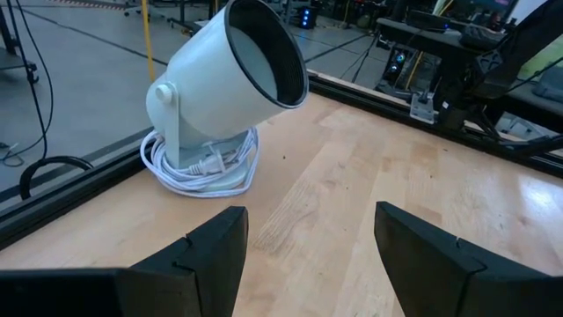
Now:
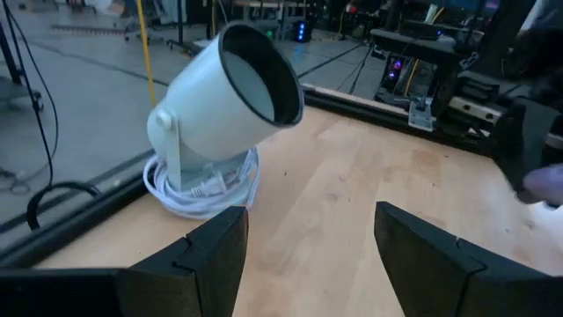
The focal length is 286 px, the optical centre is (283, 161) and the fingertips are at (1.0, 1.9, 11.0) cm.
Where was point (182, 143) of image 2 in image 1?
[182, 118]
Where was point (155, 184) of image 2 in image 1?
[152, 160]
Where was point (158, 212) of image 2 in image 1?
[155, 188]
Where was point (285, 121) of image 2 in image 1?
[288, 102]
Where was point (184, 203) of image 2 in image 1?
[181, 181]
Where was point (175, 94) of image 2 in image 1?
[177, 68]
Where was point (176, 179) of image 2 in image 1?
[174, 155]
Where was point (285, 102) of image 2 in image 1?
[289, 83]
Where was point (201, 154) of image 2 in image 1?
[200, 131]
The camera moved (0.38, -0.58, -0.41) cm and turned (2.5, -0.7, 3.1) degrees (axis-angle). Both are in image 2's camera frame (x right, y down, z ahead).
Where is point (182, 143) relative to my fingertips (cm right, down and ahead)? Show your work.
Match in image 1: (182, 118)
Lens distortion: small
Corrected for the turn = (182, 118) rotated by (-2.5, 0.7, -3.1) degrees = (185, 136)
Shift in y = 136 - 143 = -7 px, too small to triangulate
Depth ~ 28.1 cm
Right of the camera = (x - centre x) * depth / focal length = (182 - 283) * 28.1 / 286 = -9.9 cm
Down from the camera = (y - centre y) * depth / focal length = (143 - 161) * 28.1 / 286 = -1.8 cm
Offset = (right, down, depth) - fingertips = (-9.9, -1.8, 28.1) - (1.0, 1.9, 11.0) = (-10.9, -3.7, 17.1) cm
If I closed now, would that point be between the fingertips? no
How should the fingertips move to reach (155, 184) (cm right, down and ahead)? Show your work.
Match in image 1: (152, 160)
Lens distortion: small
Corrected for the turn = (152, 160) rotated by (-2.5, 0.7, -3.1) degrees = (157, 179)
Shift in y = 179 - 184 = -5 px, too small to triangulate
Depth ~ 30.8 cm
Right of the camera = (x - centre x) * depth / focal length = (155 - 283) * 30.8 / 286 = -13.8 cm
Down from the camera = (y - centre y) * depth / focal length = (184 - 161) * 30.8 / 286 = 2.5 cm
Offset = (right, down, depth) - fingertips = (-13.8, 2.5, 30.8) - (1.0, 1.9, 11.0) = (-14.8, 0.6, 19.8) cm
If I closed now, would that point be between the fingertips? no
